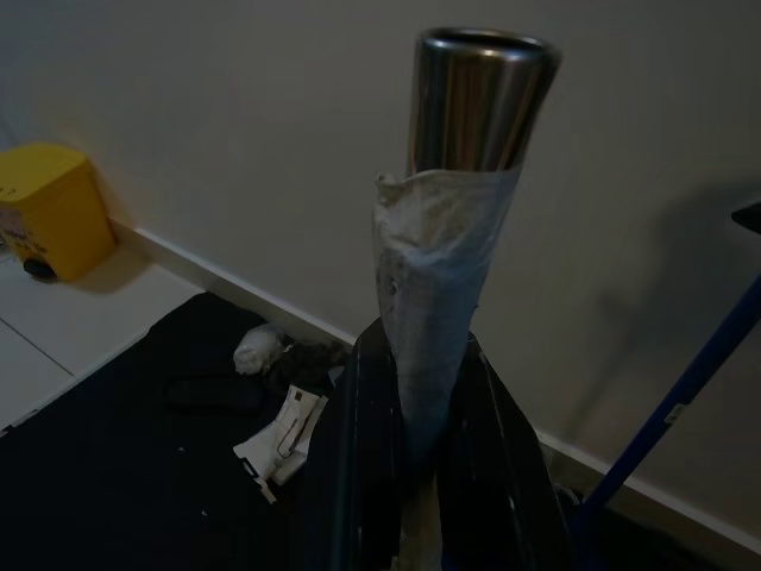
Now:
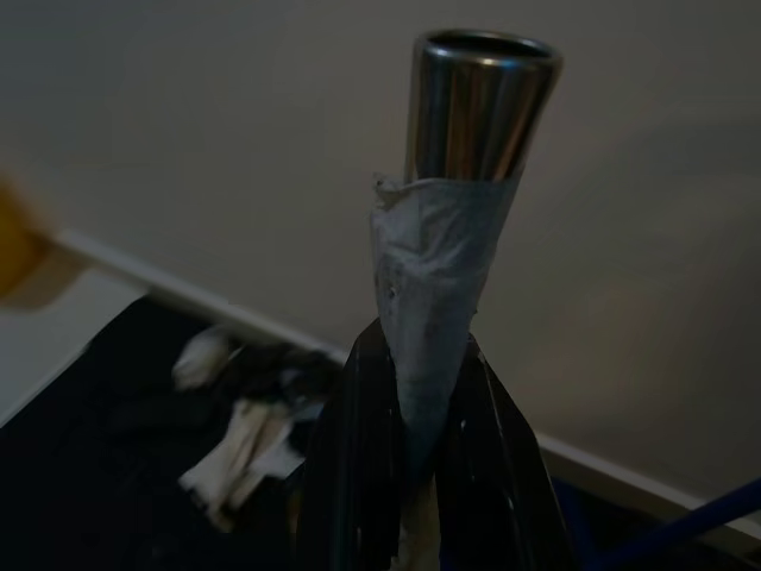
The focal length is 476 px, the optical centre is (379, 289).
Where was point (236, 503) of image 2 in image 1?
[280, 479]
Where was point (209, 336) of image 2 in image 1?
[265, 330]
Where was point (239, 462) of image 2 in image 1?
[287, 441]
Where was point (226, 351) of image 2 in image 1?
[280, 345]
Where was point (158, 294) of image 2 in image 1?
[219, 289]
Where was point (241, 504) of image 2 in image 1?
[285, 480]
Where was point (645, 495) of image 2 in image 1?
[668, 510]
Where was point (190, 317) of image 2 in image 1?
[249, 311]
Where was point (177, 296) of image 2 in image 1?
[238, 293]
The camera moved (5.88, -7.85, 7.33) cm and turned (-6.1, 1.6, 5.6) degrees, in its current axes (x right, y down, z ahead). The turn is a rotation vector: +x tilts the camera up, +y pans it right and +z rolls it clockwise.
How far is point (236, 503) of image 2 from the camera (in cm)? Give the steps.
Match in image 1: (280, 479)
Lens distortion: small
With the camera's turn undone = (280, 479) rotated by (6.1, -1.6, -5.6) degrees = (286, 432)
Shift in y = 432 - 503 = -71 px
Pixels from centre = 432 - 289 = 143 px
Depth = (focal length × move down - pixels from centre × move ahead) / shift = (476 × (-7.85) - 143 × 7.33) / (-71) = (-3736.6 - 1048.19) / (-71) = -4784.79 / (-71) = 67.4 cm
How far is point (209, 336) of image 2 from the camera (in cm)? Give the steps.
Match in image 1: (265, 330)
Lens distortion: small
With the camera's turn undone = (265, 330) rotated by (6.1, -1.6, -5.6) degrees = (254, 291)
Shift in x = 254 - 209 = 45 px
Pixels from centre = 254 - 379 = -125 px
Depth = (focal length × move right - pixels from centre × move ahead) / shift = (476 × 5.88 - (-125) × 7.33) / 45 = (2798.88 - (-916.25)) / 45 = 3715.13 / 45 = 82.6 cm
